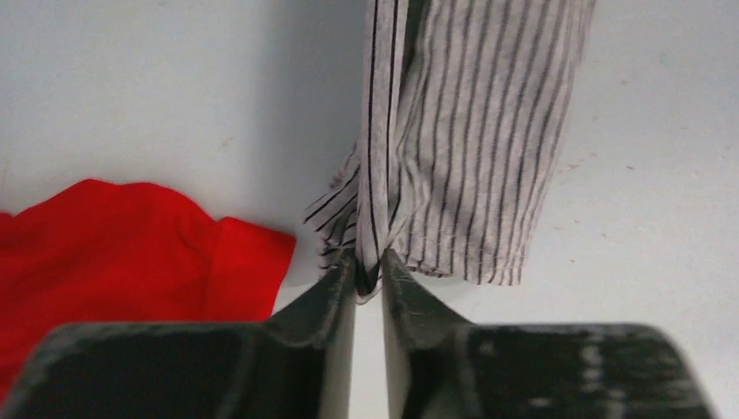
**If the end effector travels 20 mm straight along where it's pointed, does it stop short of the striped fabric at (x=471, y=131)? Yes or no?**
Yes

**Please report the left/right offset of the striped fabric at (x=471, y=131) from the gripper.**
Right: 40 mm

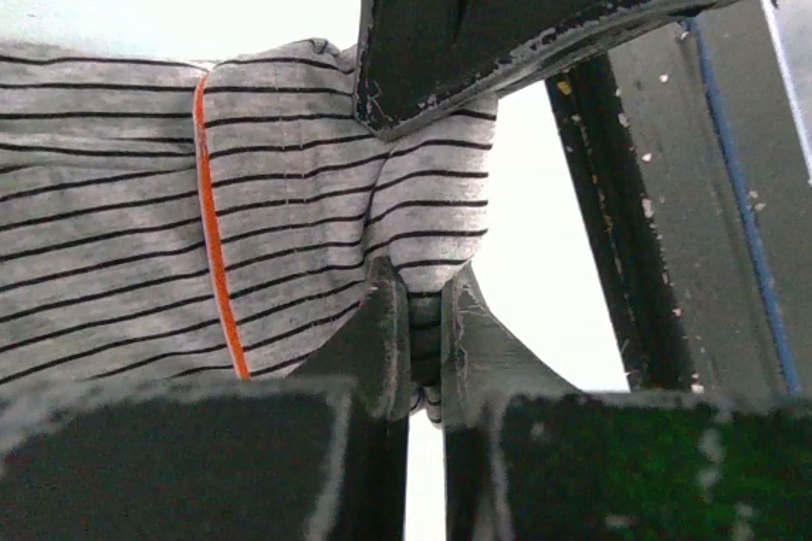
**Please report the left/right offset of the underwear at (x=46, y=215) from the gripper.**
Left: 86 mm

